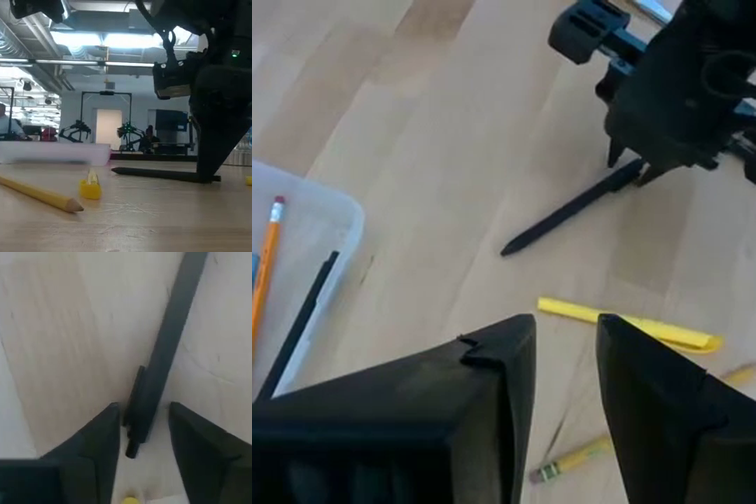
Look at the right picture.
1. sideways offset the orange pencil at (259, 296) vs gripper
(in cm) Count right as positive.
-17.8
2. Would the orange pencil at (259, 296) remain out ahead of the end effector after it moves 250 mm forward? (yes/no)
No.
